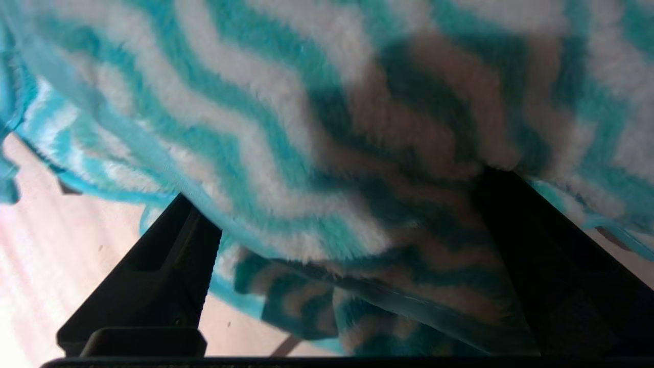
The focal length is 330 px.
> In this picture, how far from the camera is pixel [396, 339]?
about 0.114 m
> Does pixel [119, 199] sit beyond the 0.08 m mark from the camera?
yes
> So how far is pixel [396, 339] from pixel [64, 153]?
about 0.149 m
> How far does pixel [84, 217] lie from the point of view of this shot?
about 0.158 m
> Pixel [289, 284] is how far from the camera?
about 0.129 m
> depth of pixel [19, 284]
about 0.158 m
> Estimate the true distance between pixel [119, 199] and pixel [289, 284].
about 0.084 m
